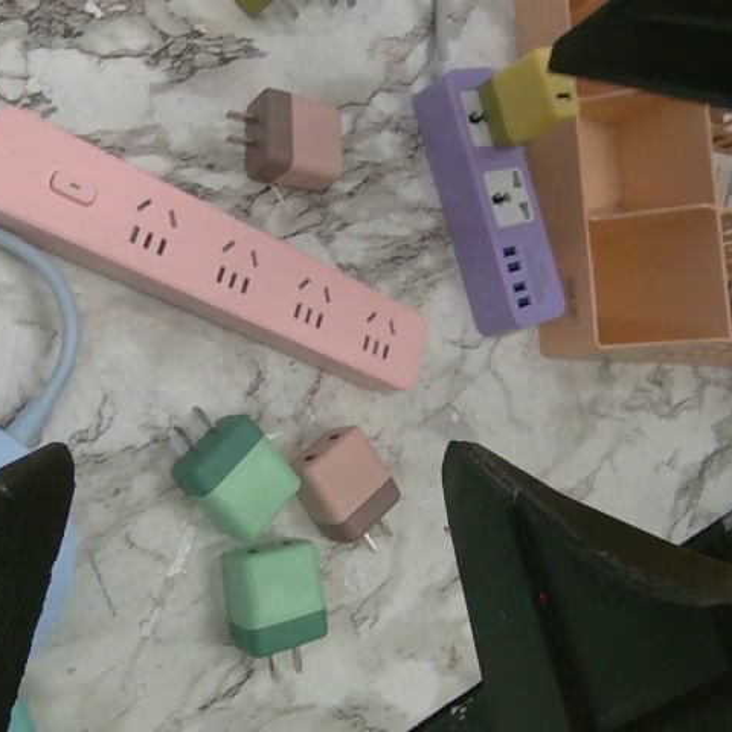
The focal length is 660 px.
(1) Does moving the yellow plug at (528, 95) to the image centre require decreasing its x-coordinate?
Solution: yes
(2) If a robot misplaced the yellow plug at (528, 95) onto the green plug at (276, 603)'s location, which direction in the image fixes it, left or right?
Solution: right
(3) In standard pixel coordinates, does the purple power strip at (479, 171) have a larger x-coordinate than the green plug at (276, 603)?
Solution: yes
